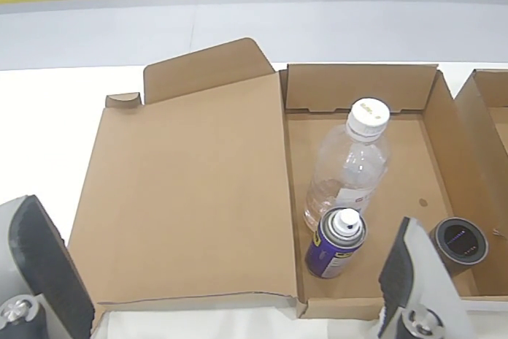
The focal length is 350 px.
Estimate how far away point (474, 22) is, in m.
1.909
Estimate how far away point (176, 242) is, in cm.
39.2
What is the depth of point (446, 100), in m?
0.445
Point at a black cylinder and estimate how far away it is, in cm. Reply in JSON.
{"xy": [460, 245], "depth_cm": 35.0}
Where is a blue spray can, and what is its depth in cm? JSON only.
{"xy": [336, 241], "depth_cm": 31.6}
